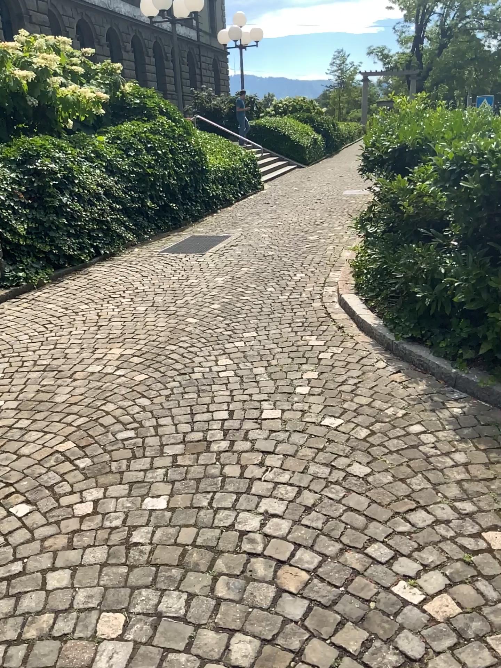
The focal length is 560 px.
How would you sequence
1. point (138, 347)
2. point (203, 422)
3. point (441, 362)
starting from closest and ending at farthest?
point (203, 422) → point (441, 362) → point (138, 347)

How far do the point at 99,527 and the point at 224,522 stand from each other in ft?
1.60

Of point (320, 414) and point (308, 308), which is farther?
point (308, 308)

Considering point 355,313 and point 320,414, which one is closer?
point 320,414

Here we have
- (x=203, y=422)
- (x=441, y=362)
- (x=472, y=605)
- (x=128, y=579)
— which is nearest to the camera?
(x=472, y=605)

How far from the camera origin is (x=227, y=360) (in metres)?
3.69

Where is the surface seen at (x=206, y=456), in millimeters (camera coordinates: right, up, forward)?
(-202, -605, 2586)

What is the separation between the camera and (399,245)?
13.2ft

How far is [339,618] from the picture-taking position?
168 centimetres

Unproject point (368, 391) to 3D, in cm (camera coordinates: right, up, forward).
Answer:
(67, -37, 315)

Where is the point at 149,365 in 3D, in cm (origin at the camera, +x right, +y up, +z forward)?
(-67, -26, 367)

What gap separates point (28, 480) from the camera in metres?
2.47

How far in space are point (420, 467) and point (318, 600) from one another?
89cm

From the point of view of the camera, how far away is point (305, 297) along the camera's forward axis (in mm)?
4914

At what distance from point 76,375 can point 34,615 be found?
1.95m

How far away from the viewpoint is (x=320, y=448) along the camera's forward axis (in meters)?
2.60

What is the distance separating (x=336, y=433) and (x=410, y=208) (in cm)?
181

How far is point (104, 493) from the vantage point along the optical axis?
7.73 ft

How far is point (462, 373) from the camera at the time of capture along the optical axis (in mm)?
3197

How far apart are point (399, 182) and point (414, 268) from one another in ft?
1.95

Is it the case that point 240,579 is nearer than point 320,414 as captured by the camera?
Yes

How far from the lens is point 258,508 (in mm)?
2197

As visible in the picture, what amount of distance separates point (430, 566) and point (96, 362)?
2.57 metres
